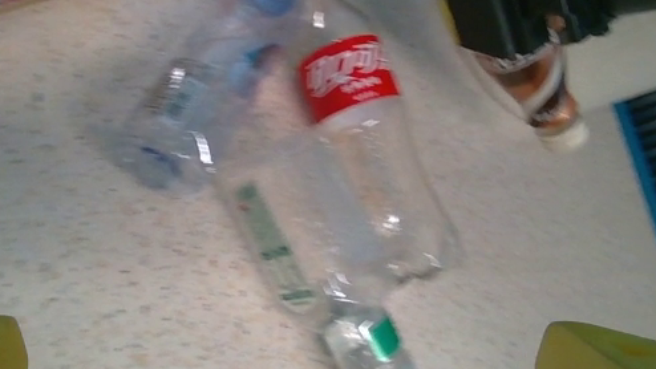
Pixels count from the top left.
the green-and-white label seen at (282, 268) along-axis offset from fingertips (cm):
15.8
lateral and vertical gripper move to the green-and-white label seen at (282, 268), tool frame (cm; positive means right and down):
0.1, 11.2
